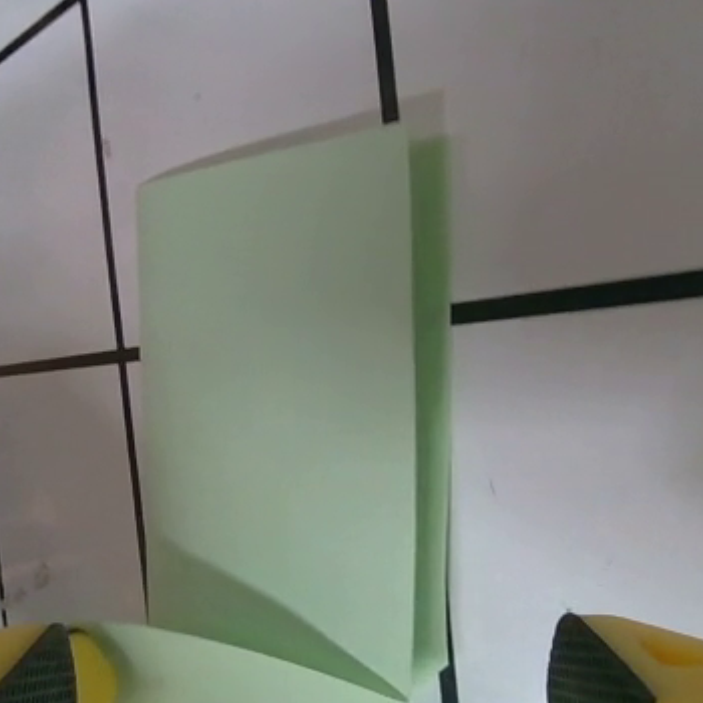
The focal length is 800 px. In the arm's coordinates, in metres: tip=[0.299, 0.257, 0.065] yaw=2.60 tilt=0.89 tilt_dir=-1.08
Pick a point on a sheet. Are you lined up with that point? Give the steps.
Sheet: at (276, 400)
Spot straight below the gripper: (550, 559)
Offset right in the image: about -0.065 m
Offset up in the image: about 0.023 m
Image right, in the arm's axes = (cos(yaw), sin(yaw)) = (cos(2.60), sin(2.60)) = (-0.857, 0.516)
Image up, in the arm's axes = (-sin(yaw), cos(yaw)) = (-0.516, -0.857)
Move = offset right * image right + offset up * image up = -0.065 * (-0.857, 0.516) + 0.023 * (-0.516, -0.857) = (0.044, -0.053) m
Target = tip + move = (0.299, 0.257) + (0.044, -0.053) = (0.343, 0.204) m
Distance to move = sqrt(0.044^2 + (-0.053)^2) = 0.069 m
Lined up (within 0.02 m)? 0.069 >= 0.02, so no
